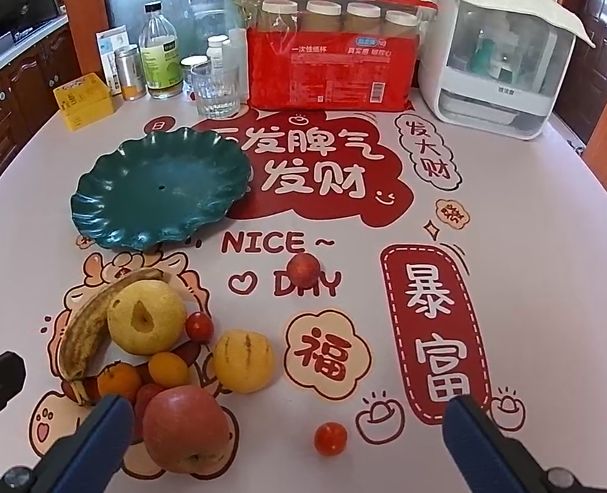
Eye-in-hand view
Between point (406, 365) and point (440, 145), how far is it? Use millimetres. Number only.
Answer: 412
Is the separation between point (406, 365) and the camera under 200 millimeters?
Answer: No.
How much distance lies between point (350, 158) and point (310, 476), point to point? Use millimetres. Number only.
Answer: 426
